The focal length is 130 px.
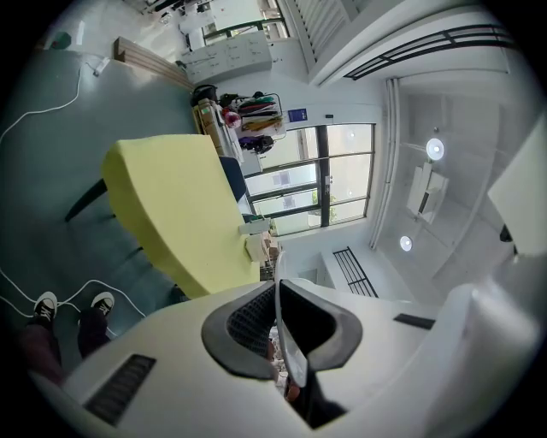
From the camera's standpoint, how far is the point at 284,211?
14.585 feet

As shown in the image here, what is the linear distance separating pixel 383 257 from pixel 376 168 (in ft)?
12.19

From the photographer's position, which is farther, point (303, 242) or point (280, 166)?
point (303, 242)

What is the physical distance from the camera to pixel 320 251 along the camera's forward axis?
5.34 m

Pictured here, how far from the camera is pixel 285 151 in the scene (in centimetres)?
340.3

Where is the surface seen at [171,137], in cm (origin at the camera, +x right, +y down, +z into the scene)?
(-38.3, -29.6, 35.3)

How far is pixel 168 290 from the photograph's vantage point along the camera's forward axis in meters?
0.82

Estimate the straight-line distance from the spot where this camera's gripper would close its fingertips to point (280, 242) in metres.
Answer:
4.80

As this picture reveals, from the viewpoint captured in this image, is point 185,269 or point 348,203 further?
point 348,203

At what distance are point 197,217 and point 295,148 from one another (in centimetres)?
360.6

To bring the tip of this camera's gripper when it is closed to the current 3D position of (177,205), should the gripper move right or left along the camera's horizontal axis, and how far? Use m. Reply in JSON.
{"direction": "left", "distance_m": 0.336}

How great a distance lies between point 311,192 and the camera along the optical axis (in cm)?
416.2

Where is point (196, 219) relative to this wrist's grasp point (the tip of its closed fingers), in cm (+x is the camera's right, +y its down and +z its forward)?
(-32.1, -4.7, 35.4)

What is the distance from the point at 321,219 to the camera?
15.593ft

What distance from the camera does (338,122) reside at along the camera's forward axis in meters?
2.80

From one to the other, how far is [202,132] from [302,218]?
12.999 ft

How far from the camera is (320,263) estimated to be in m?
5.87

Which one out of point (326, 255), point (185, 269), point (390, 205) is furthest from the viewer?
point (326, 255)

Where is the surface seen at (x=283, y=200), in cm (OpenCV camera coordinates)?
(25.7, -57.0, 423.8)

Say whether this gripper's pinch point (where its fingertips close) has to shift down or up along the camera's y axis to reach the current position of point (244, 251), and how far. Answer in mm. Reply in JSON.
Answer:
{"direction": "down", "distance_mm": 195}

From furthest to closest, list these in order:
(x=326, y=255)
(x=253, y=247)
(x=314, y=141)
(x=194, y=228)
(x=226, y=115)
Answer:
(x=326, y=255), (x=314, y=141), (x=226, y=115), (x=253, y=247), (x=194, y=228)

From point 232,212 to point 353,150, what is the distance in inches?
168.74

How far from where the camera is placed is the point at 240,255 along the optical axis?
833 mm

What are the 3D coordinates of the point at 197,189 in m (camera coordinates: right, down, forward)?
(-0.338, -0.122, 0.501)

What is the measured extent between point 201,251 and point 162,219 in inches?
7.83

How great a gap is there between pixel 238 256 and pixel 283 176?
340.4 cm

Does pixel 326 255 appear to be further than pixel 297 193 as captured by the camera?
Yes
